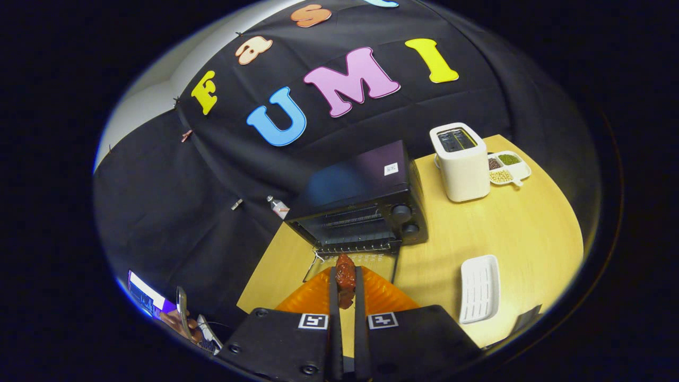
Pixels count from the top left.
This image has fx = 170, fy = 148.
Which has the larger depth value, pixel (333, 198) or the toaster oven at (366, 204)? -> pixel (333, 198)
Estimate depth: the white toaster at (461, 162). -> 31.0 cm
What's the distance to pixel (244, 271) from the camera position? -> 90.9 cm
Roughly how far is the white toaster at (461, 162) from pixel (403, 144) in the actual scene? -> 16.8 cm
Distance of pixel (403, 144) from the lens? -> 42.4 cm
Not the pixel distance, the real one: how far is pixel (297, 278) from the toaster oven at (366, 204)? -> 38.3 cm
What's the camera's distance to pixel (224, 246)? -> 86.9 cm
